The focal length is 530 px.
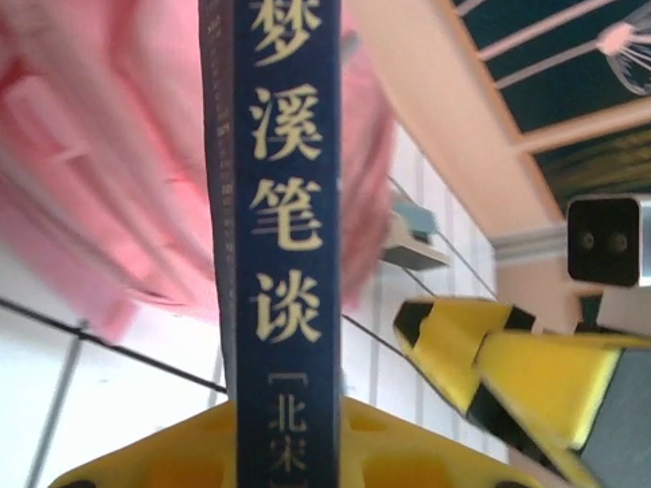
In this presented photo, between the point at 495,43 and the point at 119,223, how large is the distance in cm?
53.3

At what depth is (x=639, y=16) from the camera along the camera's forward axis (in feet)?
1.918

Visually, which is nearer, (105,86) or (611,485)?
(611,485)

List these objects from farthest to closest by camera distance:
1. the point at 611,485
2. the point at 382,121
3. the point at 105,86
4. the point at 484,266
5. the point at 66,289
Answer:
the point at 484,266 → the point at 382,121 → the point at 66,289 → the point at 105,86 → the point at 611,485

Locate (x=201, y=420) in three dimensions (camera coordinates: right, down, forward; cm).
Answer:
(-1.9, 2.7, 8.0)

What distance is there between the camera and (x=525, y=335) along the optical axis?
19.0 centimetres

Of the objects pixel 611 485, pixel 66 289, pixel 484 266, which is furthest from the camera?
pixel 484 266

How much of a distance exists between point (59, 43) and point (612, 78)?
65.7 cm

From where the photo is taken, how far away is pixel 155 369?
0.293 metres

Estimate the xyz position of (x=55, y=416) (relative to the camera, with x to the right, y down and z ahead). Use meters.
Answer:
(-0.125, 0.080, 0.239)

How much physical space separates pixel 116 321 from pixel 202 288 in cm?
5.4

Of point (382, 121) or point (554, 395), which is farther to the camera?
point (382, 121)

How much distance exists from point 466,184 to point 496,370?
0.707 m

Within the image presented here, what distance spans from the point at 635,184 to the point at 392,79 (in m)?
0.434

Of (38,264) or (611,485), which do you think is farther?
(38,264)

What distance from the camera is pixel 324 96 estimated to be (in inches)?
2.12

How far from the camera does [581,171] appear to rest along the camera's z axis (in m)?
0.817

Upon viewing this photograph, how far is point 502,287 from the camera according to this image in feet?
3.222

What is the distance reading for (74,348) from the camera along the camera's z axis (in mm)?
253

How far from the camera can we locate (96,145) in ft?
0.685

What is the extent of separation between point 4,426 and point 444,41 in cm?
58.1

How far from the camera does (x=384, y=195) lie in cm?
41.2

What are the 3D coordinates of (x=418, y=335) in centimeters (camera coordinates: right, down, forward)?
(4.4, 4.3, 25.9)
